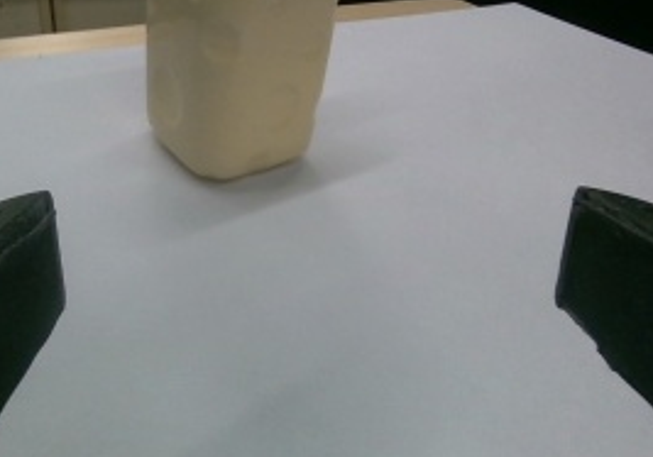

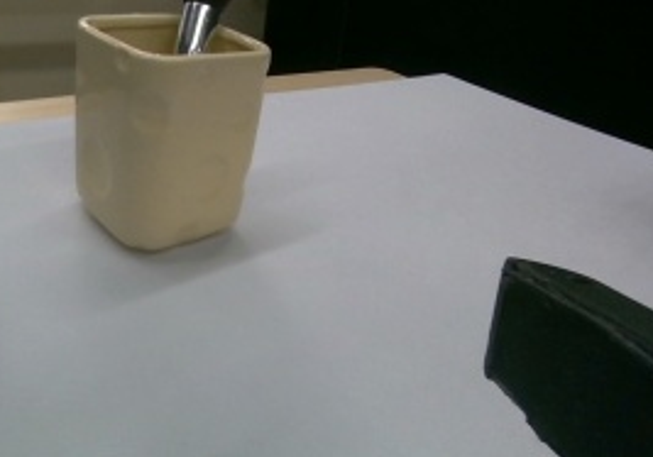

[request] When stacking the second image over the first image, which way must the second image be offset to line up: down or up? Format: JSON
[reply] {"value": "up"}
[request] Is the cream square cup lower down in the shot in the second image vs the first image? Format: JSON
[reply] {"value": "yes"}
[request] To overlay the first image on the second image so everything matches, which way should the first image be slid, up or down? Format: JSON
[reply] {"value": "down"}
